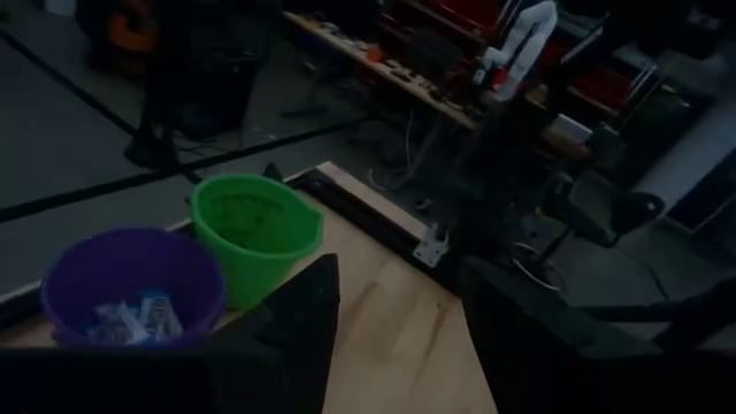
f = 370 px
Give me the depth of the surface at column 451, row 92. roughly 2.88 meters
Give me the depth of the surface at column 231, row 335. roughly 0.06 meters
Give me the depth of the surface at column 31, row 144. roughly 1.72 meters
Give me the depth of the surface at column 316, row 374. roughly 0.08 meters
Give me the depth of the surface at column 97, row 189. roughly 1.69 meters
